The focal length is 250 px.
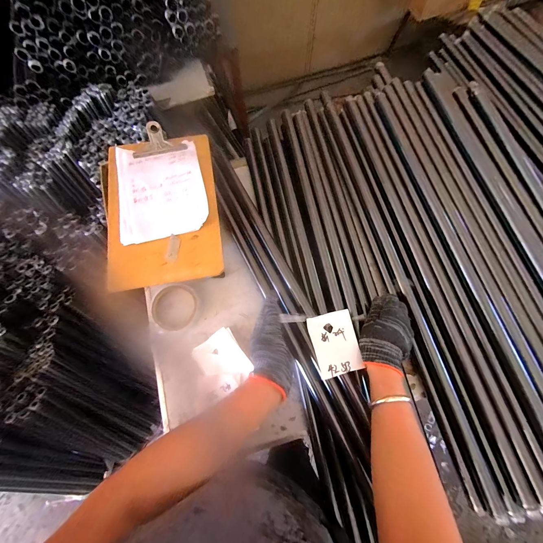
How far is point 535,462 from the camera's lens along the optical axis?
397 millimetres

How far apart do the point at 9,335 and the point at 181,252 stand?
17.67 inches

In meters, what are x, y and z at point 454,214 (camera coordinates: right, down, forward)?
(0.376, -0.117, 0.511)

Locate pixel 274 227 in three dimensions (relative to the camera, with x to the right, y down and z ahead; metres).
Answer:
(0.006, -0.095, 0.533)

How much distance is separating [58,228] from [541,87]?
1.244 meters

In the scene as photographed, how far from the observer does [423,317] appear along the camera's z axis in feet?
1.544

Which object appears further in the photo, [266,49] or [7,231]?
[266,49]

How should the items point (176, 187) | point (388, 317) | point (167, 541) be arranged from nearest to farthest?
point (167, 541), point (388, 317), point (176, 187)

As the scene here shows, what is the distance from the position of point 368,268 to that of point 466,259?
182mm

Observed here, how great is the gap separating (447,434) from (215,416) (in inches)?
15.80

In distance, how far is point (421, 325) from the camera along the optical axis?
1.526 feet

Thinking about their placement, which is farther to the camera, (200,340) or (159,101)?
(159,101)

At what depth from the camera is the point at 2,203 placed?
2.062 ft

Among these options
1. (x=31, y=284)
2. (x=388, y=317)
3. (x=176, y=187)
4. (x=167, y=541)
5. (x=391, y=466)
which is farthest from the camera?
(x=31, y=284)

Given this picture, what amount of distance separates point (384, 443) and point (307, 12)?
2040mm

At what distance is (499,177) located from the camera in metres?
0.523

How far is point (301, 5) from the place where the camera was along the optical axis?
1406mm

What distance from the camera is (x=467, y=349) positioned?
1.475 ft

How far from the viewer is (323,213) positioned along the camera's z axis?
521 mm

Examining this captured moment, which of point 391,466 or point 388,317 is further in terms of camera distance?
point 388,317

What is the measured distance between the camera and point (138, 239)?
1.400ft

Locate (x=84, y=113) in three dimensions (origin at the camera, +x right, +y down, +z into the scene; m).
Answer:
(-0.451, -0.380, 0.598)

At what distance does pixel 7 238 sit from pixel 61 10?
19.75 inches
